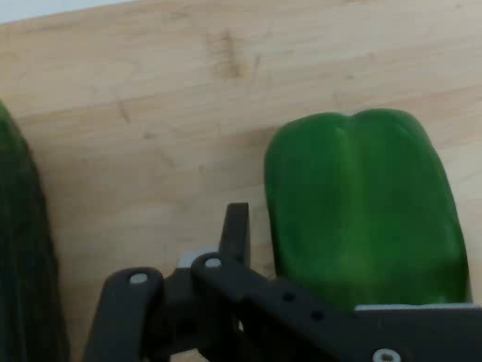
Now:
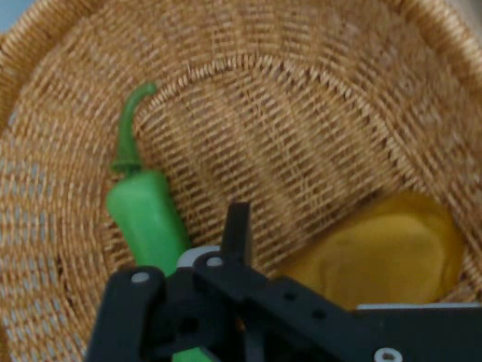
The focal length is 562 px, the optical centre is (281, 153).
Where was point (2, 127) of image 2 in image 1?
out of view
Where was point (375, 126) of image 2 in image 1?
out of view
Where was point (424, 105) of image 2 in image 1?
out of view
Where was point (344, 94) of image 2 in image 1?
out of view
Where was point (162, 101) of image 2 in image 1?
out of view
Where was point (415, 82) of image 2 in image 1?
out of view
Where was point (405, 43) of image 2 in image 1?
out of view
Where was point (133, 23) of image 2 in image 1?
out of view
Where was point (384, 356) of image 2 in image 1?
on the gripper
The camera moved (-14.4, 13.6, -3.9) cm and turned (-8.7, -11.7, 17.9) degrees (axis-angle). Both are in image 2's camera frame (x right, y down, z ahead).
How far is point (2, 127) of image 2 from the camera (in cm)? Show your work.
In image 1: out of view, so can't triangulate
Estimated depth ≈ 27.2 cm
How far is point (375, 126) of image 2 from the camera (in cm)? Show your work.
In image 1: out of view, so can't triangulate
Estimated depth ≈ 27.8 cm
